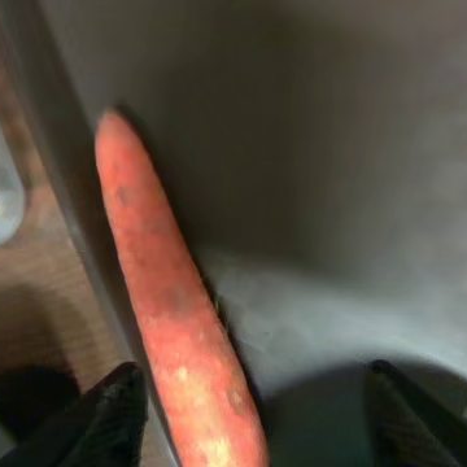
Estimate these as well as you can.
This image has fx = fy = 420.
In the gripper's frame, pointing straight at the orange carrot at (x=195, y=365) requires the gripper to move down.
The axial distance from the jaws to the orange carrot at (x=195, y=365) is 1.2 in.
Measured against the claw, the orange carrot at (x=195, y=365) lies left.
